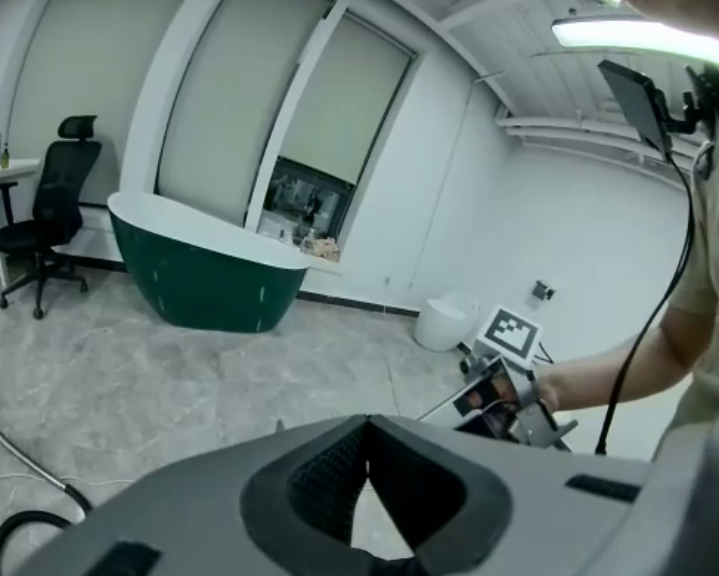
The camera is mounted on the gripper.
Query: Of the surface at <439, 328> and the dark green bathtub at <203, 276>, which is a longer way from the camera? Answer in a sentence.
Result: Of the surface at <439, 328> and the dark green bathtub at <203, 276>, the one with the larger depth is the surface at <439, 328>.
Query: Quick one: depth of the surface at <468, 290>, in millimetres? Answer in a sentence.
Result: The distance from the camera to the surface at <468, 290> is 2452 millimetres.
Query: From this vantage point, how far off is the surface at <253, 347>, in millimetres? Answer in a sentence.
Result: The camera sees the surface at <253, 347> at a depth of 1267 millimetres.
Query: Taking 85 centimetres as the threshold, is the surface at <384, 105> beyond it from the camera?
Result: yes
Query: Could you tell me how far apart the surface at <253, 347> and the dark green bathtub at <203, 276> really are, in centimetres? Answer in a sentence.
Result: The surface at <253, 347> and the dark green bathtub at <203, 276> sit about 51.6 centimetres from each other.
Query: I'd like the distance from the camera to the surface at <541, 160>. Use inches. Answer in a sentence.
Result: The surface at <541, 160> appears at a camera distance of 74.1 inches.
